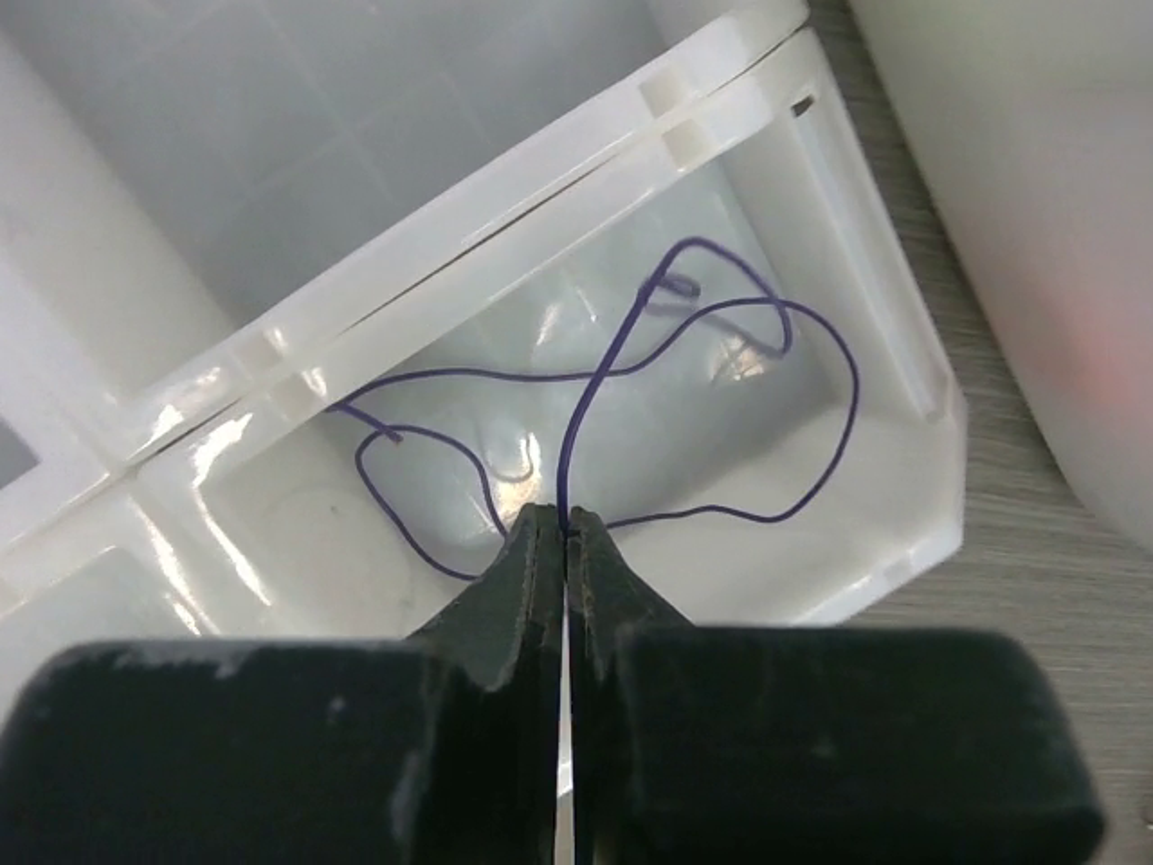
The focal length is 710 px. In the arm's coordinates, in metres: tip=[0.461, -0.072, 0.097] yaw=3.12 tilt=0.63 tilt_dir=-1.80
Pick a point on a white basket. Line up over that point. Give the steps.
White basket: at (166, 262)
Spot straight below the gripper: (526, 430)
Gap right in the image ≈ -0.095 m
Gap up in the image ≈ 0.052 m
Image right, in the arm's axes = (cos(yaw), sin(yaw)) = (cos(3.12), sin(3.12)) = (-1.000, 0.022)
Image up, in the arm's axes = (-sin(yaw), cos(yaw)) = (-0.022, -1.000)
Move = gap right × image right + gap up × image up = -0.095 × (-1.000, 0.022) + 0.052 × (-0.022, -1.000) = (0.094, -0.054) m
Target = tip + move = (0.461, -0.072) + (0.094, -0.054) = (0.555, -0.126) m
Length of the move = √(0.094² + (-0.054)²) = 0.108 m
Lined up before moving (within 0.02 m)? 0.108 ≥ 0.02, so no
